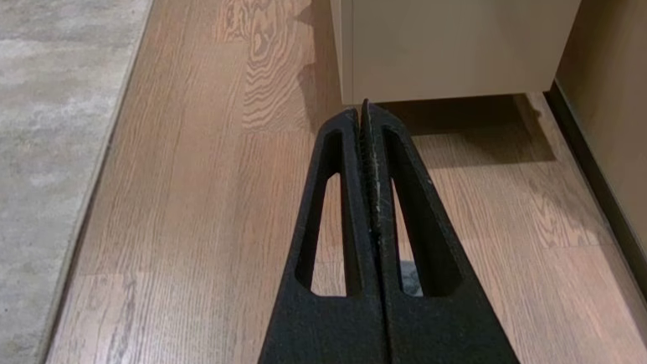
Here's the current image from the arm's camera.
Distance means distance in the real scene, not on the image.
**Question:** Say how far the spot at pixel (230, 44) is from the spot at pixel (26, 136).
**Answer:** Just about 0.486 metres.

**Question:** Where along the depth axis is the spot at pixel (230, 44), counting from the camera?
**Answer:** Close to 1.262 metres.

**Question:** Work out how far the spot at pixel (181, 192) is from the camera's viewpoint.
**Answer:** 0.983 metres, roughly.

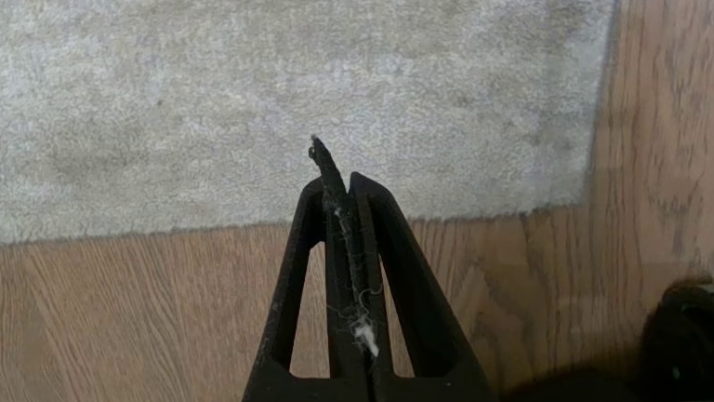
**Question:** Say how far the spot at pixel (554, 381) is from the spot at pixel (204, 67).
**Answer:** Just about 0.431 metres.

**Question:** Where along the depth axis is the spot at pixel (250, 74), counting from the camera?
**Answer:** Close to 0.449 metres.

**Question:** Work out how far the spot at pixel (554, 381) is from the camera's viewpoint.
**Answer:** 0.590 metres, roughly.

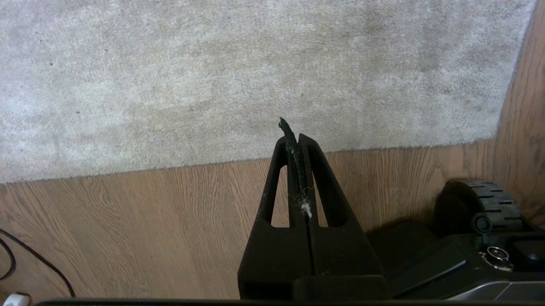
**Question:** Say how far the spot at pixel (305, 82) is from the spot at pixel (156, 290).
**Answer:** Just about 0.625 metres.

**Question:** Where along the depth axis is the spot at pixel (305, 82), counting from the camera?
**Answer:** Close to 0.446 metres.

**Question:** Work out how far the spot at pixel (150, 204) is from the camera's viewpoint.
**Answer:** 0.580 metres, roughly.

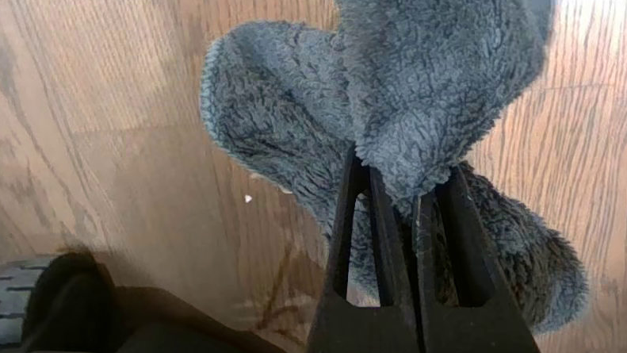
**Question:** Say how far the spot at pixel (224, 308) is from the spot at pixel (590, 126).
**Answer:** Just about 0.421 metres.

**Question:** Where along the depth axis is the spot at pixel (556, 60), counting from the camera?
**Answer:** Close to 0.428 metres.

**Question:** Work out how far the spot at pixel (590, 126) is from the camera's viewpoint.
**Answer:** 0.449 metres, roughly.

